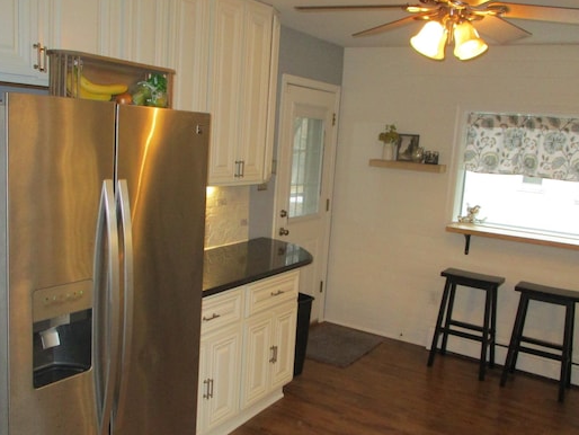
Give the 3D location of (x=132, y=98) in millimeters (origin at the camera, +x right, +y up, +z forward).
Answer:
(-645, 487, 2466)

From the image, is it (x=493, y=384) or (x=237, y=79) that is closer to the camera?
(x=237, y=79)

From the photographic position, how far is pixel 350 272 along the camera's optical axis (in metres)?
5.37

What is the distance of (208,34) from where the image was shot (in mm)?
3297

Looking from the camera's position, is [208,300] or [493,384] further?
[493,384]

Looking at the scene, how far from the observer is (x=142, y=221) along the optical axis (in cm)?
221

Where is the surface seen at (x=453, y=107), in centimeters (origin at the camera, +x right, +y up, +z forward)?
(131, 88, 481)

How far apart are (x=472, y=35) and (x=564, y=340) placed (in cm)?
261

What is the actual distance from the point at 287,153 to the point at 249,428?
2.13m

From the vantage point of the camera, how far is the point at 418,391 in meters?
4.13

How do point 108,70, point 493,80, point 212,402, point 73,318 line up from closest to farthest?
1. point 73,318
2. point 108,70
3. point 212,402
4. point 493,80

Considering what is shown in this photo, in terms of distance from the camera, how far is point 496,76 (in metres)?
4.60

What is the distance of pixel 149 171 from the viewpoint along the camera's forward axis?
2219 mm

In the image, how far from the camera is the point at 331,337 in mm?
5055

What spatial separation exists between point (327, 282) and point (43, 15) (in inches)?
144

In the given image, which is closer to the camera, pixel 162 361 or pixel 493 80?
pixel 162 361

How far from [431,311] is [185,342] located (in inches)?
117

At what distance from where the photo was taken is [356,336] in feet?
16.9

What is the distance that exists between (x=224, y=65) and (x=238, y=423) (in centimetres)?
206

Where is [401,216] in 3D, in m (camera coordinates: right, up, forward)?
(0.96, 0.00, 5.09)

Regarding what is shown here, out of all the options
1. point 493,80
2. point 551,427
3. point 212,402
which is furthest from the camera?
point 493,80

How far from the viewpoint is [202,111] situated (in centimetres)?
332

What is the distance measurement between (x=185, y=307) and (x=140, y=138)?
0.75 metres
